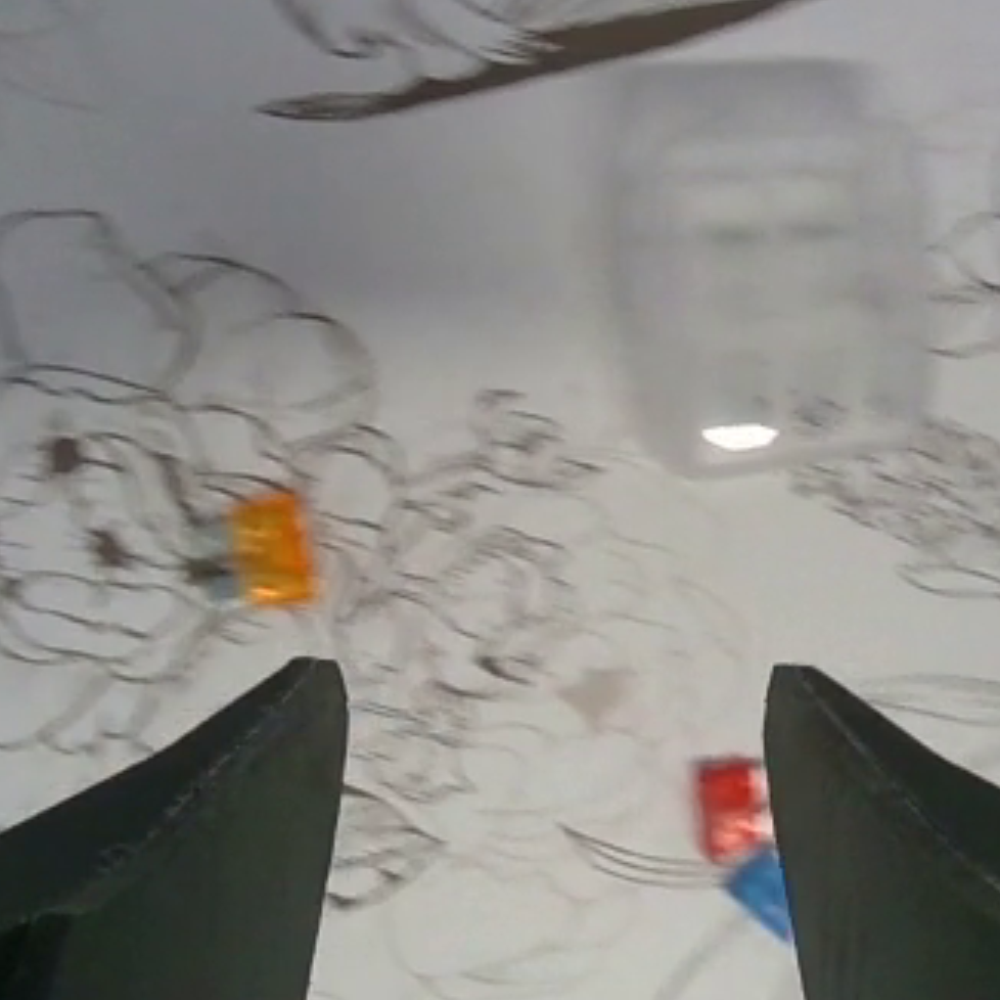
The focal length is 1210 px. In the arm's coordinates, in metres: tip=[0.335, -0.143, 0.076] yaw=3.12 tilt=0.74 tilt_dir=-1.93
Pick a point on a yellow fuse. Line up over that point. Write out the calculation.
Yellow fuse: at (274, 565)
Going straight down, the gripper lands at: (417, 569)
Gap right in the image ≈ -0.025 m
Gap up in the image ≈ 0.001 m
Image right, in the arm's axes = (cos(yaw), sin(yaw)) = (cos(3.12), sin(3.12)) = (-1.000, 0.022)
Image up, in the arm's axes = (-sin(yaw), cos(yaw)) = (-0.022, -1.000)
Move = gap right × image right + gap up × image up = -0.025 × (-1.000, 0.022) + 0.001 × (-0.022, -1.000) = (0.025, -0.002) m
New position = tip + move = (0.335, -0.143) + (0.025, -0.002) = (0.360, -0.145) m
Distance to move = √(0.025² + (-0.002)²) = 0.025 m
Lined up already (within 0.02 m)? 0.025 ≥ 0.02, so no
